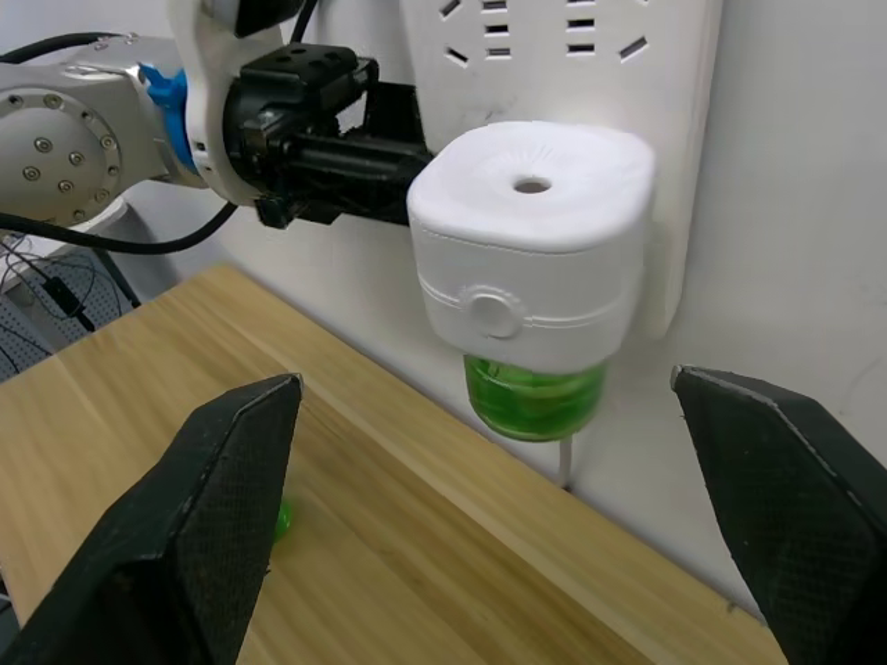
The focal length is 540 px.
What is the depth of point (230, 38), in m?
0.175
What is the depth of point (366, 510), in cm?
36.2
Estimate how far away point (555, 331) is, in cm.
12.3
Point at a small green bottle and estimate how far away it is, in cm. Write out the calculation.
Position in the image: (524, 405)
Edge pixels: (469, 397), (598, 404)
Span in pixels = sqrt((598 - 469)^2 + (404 - 397)^2) = 129 px
Physical span: about 4.1 cm
Distance = focal length * physical span / span in pixels = 540 * 4.1 / 129 = 17.2 cm
